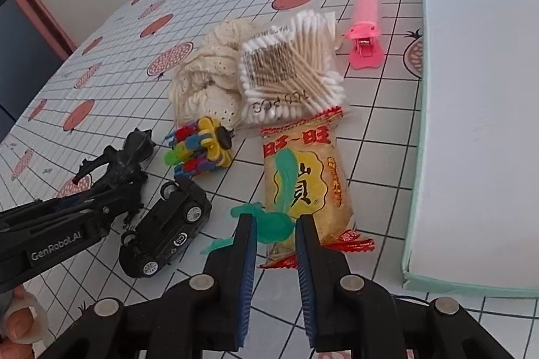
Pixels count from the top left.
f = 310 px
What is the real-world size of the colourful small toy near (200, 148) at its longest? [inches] 1.9 in.
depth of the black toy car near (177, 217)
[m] 0.182 m.
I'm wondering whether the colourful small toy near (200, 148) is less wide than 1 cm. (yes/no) No.
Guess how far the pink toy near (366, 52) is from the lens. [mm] 225 mm.
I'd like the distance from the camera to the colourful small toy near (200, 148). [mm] 198 mm.
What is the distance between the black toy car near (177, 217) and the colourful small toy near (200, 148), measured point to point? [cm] 4.6 cm.
